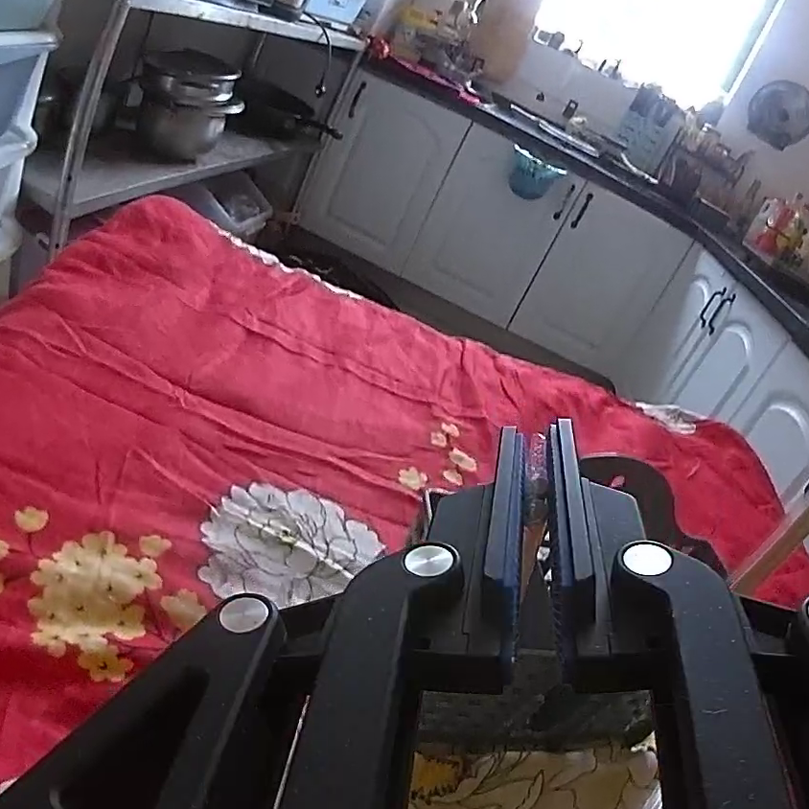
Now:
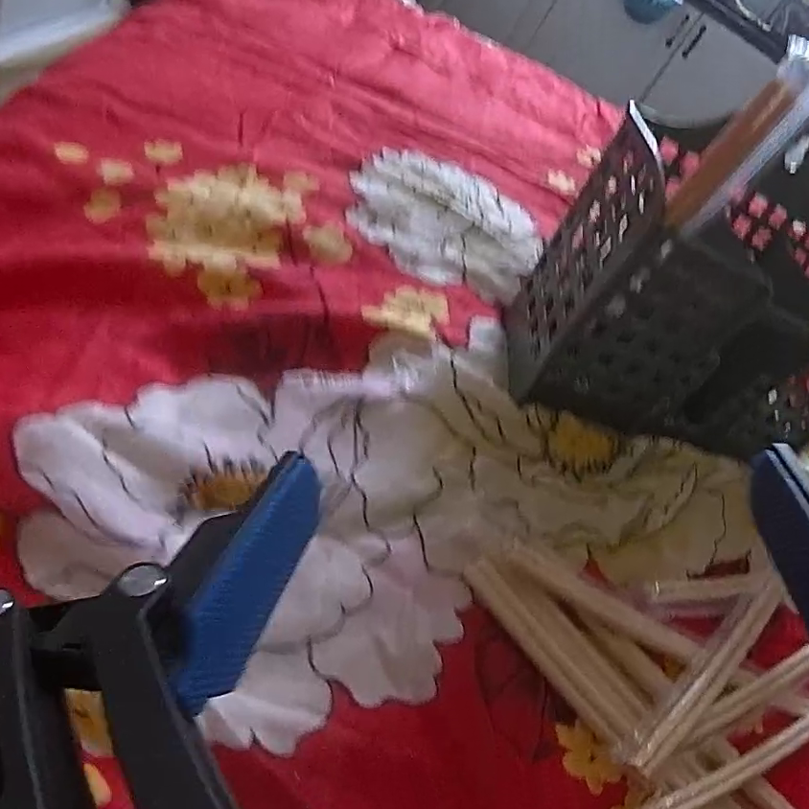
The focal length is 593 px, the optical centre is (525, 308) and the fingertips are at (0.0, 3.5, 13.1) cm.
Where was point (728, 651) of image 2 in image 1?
out of view
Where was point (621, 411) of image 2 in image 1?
[466, 736]
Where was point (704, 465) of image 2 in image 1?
[551, 768]
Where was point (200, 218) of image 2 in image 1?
[71, 595]
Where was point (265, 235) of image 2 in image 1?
[128, 607]
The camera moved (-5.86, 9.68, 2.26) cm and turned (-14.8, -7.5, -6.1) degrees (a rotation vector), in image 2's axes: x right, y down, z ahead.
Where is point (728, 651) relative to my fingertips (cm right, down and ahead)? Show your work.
In image 1: out of view, so can't triangulate
Depth ≈ 19.5 cm
Right of the camera ≈ 8.0 cm
Down from the camera ≈ 13.5 cm
Offset = (right, down, depth) - fingertips = (8.0, 13.5, 19.5) - (0.0, 3.5, 13.1) = (8.0, 10.0, 6.4) cm
Is that point where the fingertips would close? no
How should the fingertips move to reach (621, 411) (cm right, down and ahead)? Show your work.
In image 1: (466, 736)
Lens distortion: too large to triangulate
Depth ≈ 26.2 cm
Right of the camera = (x - centre x) · depth / focal length = (621 - 525) · 26.2 / 593 = 4.2 cm
Down from the camera = (y - centre y) · depth / focal length = (411 - 308) · 26.2 / 593 = 4.6 cm
Offset = (right, down, depth) - fingertips = (4.2, 4.6, 26.2) - (0.0, 3.5, 13.1) = (4.2, 1.1, 13.1) cm
Is that point where the fingertips would close? no
